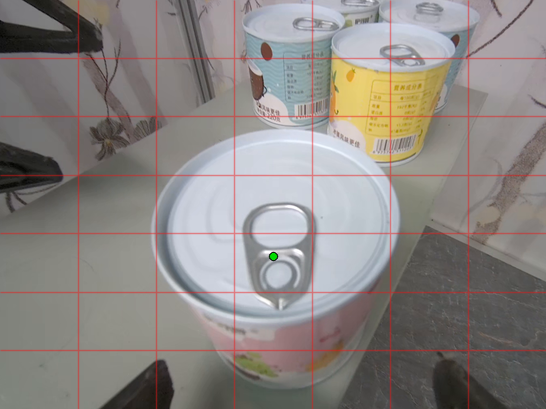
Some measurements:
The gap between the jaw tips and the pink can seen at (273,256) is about 4.5cm.
